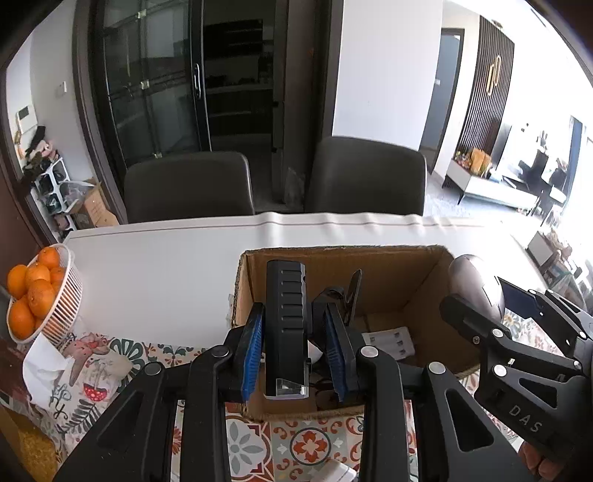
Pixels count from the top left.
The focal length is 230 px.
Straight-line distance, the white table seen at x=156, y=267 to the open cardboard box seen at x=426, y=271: 456 mm.
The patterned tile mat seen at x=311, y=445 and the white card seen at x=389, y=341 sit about 174 mm from each other.
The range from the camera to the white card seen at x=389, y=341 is 277 mm.
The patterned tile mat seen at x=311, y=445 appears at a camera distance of 203 mm.
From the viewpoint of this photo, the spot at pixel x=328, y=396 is 242 mm away.
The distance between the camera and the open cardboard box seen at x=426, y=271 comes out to 255 mm.
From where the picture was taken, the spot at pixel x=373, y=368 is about 66 mm away.
